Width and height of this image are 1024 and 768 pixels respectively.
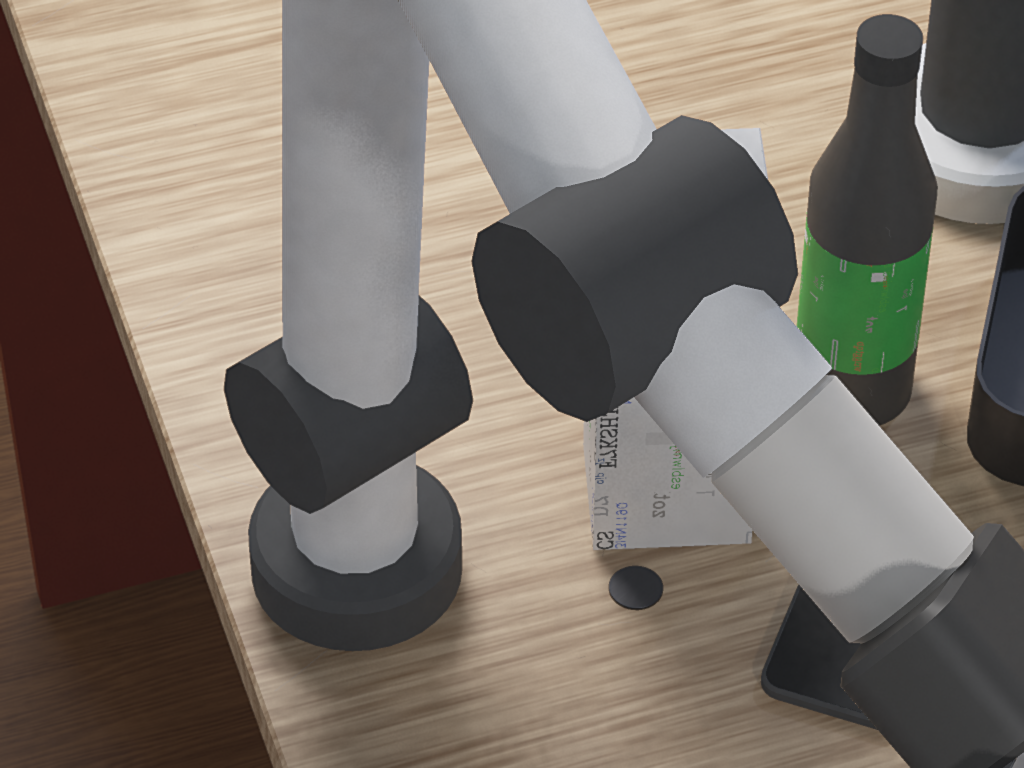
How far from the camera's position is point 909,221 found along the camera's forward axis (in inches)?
62.79

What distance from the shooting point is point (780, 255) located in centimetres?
117.0

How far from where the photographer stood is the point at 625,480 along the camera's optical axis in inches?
63.20

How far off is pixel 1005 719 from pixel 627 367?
0.169 m

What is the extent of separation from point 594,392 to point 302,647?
1.561 feet

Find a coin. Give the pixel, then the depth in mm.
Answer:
[635,587], 1624 mm

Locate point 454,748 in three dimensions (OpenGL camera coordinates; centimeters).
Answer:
(-2.6, -16.5, -156.3)

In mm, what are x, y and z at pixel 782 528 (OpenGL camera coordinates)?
(91, -49, -1162)

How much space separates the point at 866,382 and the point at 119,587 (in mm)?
1075

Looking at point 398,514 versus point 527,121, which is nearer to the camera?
point 527,121

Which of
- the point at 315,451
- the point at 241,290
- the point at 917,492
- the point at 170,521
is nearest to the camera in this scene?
the point at 917,492

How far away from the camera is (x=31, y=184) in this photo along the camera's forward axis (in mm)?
2299

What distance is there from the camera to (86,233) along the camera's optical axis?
181.0 centimetres

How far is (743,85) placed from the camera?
186.3 centimetres

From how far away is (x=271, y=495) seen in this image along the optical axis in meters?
1.619

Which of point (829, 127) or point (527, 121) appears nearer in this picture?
point (527, 121)

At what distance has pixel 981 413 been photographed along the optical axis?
165.8cm

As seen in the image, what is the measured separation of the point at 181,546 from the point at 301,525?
41.18 inches
